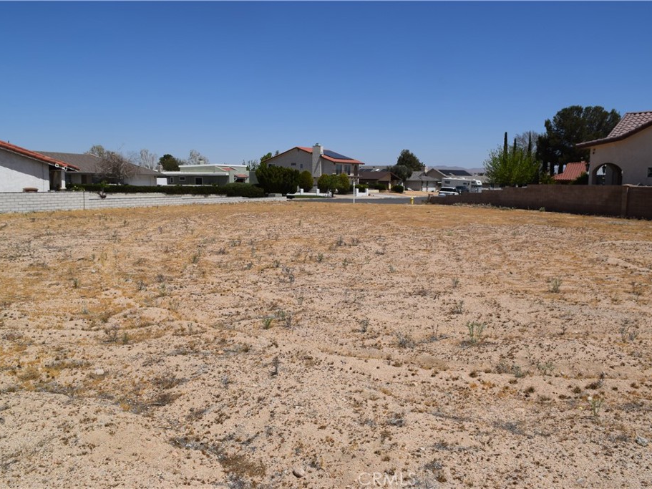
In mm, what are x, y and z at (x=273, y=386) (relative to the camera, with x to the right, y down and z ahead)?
(-621, 1691, 6124)

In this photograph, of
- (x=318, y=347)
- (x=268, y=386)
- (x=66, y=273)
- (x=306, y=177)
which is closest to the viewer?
(x=268, y=386)

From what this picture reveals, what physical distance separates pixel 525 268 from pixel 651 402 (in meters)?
7.34

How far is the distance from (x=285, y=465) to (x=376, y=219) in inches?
846

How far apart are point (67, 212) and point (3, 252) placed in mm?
14870

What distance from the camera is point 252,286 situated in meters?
11.0

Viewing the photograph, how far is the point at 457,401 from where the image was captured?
5823 millimetres

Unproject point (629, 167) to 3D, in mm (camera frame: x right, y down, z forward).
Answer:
(18699, -4764, 32122)

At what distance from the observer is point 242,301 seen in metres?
9.73

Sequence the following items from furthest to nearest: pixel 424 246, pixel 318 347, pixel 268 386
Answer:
pixel 424 246, pixel 318 347, pixel 268 386

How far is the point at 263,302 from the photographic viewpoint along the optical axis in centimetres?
969

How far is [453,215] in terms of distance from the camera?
29.2 m

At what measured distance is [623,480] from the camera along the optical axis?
4385 mm

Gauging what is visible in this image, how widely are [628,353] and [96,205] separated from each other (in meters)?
30.3

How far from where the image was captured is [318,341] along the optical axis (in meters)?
7.61

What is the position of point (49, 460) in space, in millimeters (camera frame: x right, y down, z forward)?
(-2438, 1907, 4523)

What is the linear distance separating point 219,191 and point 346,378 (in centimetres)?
4582

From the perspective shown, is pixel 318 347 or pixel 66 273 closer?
pixel 318 347

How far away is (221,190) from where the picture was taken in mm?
50106

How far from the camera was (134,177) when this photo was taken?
6751 centimetres

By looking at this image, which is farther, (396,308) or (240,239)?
(240,239)

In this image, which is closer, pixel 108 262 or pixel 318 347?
pixel 318 347

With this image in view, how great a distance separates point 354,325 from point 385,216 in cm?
1971
